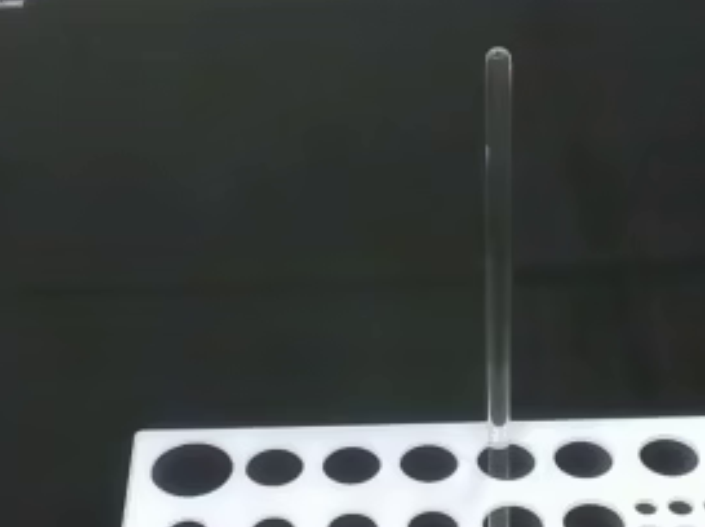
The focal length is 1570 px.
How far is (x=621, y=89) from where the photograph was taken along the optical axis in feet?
3.13

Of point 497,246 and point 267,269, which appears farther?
point 267,269

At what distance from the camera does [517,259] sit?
82.0cm

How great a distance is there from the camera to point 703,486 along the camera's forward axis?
22.20 inches

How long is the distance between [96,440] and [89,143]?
0.25 meters

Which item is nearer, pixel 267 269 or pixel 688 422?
pixel 688 422

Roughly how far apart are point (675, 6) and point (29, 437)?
534 mm

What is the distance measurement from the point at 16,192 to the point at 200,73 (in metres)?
0.15

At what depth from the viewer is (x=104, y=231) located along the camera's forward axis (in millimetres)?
849

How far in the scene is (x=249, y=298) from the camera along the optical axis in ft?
2.62

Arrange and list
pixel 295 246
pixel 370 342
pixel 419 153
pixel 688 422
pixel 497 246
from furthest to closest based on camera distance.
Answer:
pixel 419 153
pixel 295 246
pixel 370 342
pixel 688 422
pixel 497 246

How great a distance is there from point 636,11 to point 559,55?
0.08 meters

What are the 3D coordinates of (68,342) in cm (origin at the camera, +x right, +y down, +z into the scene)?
(-14.0, 3.9, 77.5)

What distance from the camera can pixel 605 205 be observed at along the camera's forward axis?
0.86m

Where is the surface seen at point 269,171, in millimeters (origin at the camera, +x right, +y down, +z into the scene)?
(-46, -52, 891)

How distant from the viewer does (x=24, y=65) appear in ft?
3.25

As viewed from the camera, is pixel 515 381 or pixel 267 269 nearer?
pixel 515 381

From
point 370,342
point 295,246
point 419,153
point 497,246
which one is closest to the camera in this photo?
point 497,246

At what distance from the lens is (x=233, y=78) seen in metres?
0.97

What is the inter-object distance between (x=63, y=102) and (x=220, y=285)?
0.21m

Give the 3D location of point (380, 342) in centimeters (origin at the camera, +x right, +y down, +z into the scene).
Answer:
(1.4, 3.9, 77.0)

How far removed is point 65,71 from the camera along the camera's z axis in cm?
98.3

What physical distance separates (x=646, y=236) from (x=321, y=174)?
7.24 inches
